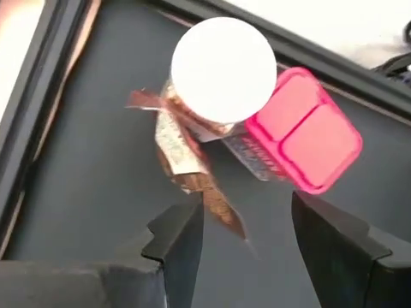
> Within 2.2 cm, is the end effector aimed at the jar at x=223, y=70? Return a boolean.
False
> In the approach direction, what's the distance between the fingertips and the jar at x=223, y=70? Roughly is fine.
4 cm
